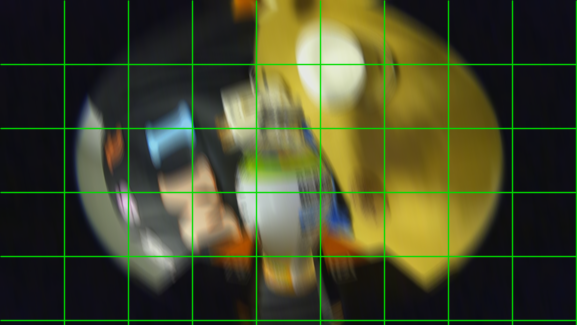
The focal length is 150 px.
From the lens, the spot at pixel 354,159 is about 0.22 m away.
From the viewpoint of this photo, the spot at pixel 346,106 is 0.18 m away.
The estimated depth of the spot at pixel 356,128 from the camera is 0.18 m.
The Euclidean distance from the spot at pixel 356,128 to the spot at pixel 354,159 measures 0.06 m.
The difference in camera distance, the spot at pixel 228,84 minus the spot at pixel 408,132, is 0.48 m.
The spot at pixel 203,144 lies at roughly 0.53 m from the camera.
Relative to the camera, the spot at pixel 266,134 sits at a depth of 0.09 m.
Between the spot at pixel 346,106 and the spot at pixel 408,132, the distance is 0.10 m.
